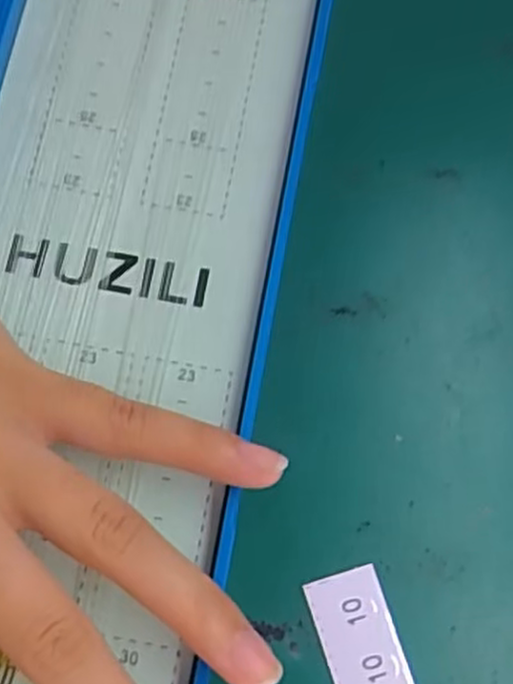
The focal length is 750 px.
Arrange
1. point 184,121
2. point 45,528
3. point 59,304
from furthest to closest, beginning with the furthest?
point 184,121 > point 59,304 > point 45,528

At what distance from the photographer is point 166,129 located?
0.22 meters

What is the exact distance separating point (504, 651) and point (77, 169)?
0.17m

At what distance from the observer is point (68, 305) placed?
7.68 inches

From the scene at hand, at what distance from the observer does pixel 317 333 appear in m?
0.20

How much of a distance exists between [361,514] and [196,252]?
0.263 feet

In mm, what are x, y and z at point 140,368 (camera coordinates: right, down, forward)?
(-30, 7, 190)

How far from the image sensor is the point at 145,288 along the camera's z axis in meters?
0.20

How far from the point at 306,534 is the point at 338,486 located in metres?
0.01

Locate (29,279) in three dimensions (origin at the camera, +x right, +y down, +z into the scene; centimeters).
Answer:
(-5.9, -1.6, 19.7)

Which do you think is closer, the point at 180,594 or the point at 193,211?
the point at 180,594

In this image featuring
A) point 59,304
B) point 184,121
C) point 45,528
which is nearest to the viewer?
point 45,528

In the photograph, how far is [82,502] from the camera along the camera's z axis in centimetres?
14.6

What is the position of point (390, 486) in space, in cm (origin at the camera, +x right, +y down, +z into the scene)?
(3.3, 3.7, 18.9)

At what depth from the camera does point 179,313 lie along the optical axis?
0.647ft

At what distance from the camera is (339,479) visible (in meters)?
0.19

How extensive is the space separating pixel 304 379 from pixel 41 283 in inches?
2.85

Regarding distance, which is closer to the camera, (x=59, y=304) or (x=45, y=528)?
(x=45, y=528)

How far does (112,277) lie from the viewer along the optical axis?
0.20 meters

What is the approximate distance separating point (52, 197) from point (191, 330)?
0.174ft

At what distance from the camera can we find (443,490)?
0.625 ft

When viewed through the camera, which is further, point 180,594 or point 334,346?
point 334,346
